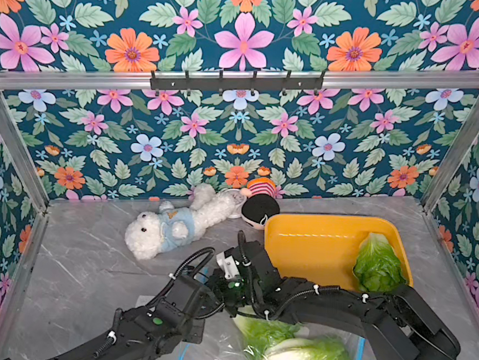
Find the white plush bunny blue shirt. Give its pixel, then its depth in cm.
(147, 234), 104.5 cm
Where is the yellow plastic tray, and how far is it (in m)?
(319, 247), 1.108 m
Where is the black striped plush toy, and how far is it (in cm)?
(260, 202), 113.4 cm
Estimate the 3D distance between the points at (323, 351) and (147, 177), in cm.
69.4
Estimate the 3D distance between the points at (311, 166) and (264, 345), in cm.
56.8
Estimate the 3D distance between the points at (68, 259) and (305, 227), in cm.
65.1
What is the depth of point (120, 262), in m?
1.09
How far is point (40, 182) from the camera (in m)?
1.21
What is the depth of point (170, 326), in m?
0.63
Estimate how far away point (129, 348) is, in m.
0.56
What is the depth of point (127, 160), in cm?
115.8
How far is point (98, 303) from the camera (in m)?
1.00
